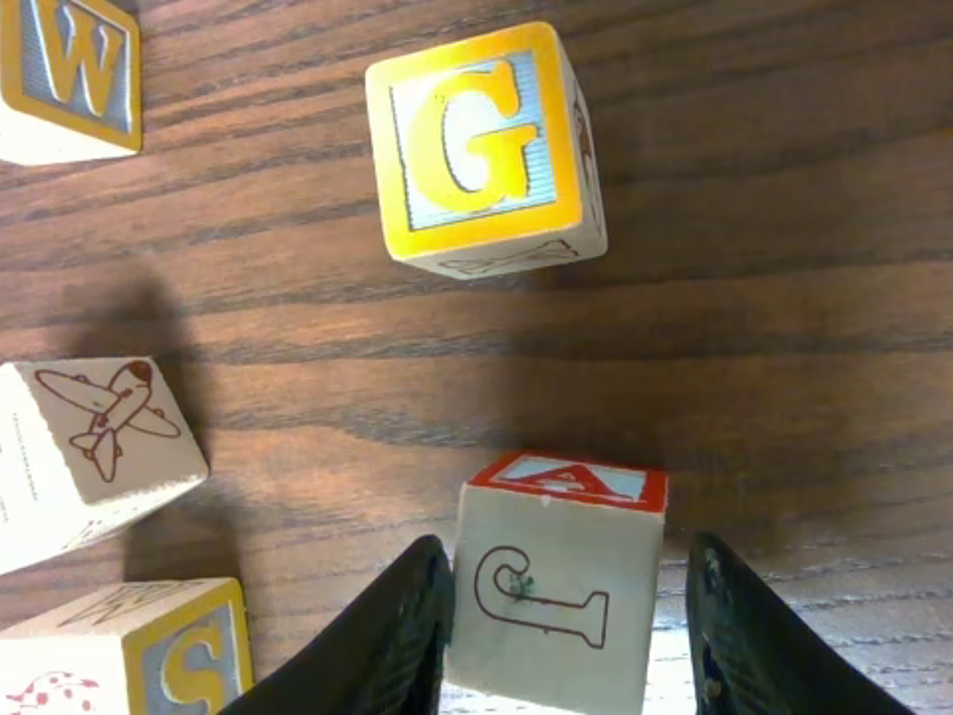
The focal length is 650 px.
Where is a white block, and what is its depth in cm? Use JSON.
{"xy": [136, 652], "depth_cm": 10.7}
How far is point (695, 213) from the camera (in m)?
0.115
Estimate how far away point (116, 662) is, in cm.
10.5
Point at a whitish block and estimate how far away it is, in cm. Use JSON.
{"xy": [558, 539], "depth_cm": 8.8}
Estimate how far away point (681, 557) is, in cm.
11.6
